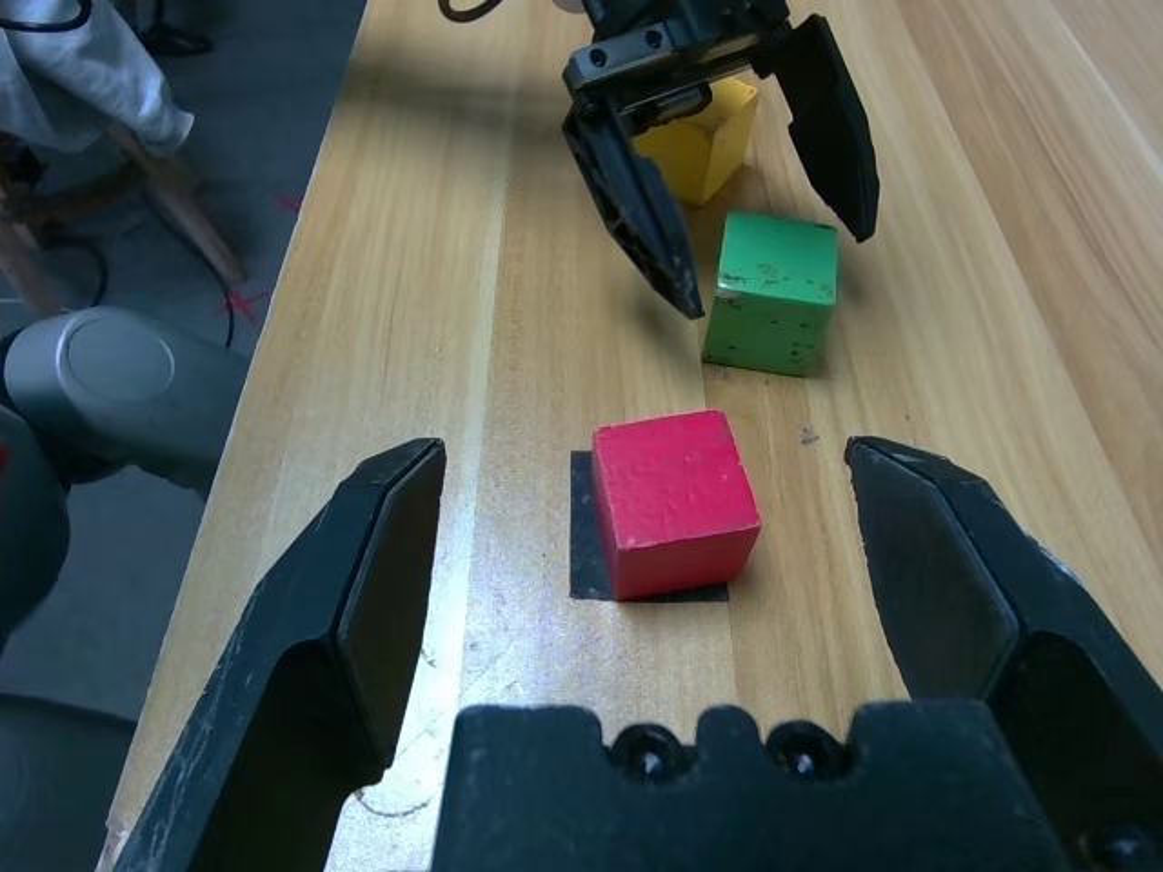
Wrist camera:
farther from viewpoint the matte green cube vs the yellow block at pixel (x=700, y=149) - The yellow block
